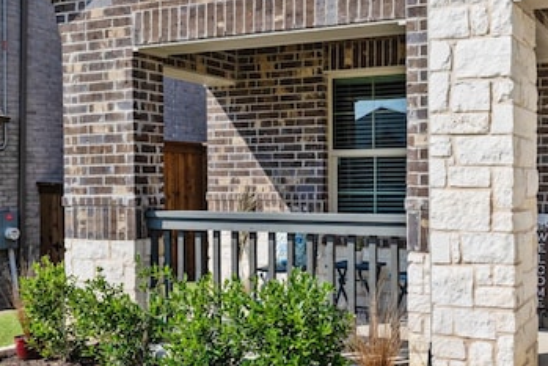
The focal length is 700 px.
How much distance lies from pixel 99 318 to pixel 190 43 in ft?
7.00

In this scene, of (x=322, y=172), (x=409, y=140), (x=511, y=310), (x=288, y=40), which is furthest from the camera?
(x=322, y=172)

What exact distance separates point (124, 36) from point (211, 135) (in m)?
2.22

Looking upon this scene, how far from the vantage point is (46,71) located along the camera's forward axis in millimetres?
11459

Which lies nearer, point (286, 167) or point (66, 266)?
point (66, 266)

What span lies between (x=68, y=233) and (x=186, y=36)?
1.94 m

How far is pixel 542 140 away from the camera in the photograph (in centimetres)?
589

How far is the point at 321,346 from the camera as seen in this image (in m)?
4.01

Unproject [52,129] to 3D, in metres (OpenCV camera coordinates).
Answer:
(-3.54, -0.86, 11.61)

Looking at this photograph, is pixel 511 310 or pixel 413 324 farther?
pixel 413 324

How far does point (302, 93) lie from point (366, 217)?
2699 mm

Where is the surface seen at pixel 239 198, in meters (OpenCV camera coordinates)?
(-0.36, 0.17, 7.47)

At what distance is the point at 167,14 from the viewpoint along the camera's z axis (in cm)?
544

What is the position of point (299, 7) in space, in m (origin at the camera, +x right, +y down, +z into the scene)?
(0.18, -1.24, 4.92)

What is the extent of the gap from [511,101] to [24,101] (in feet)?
29.4

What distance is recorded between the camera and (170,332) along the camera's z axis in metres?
4.57

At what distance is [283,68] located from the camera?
7.28m

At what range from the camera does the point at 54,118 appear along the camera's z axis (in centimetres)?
1163

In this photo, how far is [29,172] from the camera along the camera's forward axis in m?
11.3

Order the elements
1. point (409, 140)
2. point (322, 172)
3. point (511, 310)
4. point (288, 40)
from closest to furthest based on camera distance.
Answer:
1. point (511, 310)
2. point (409, 140)
3. point (288, 40)
4. point (322, 172)

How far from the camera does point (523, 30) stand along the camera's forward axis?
397 cm

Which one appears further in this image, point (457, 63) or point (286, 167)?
point (286, 167)

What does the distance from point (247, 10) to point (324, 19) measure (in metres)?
0.63
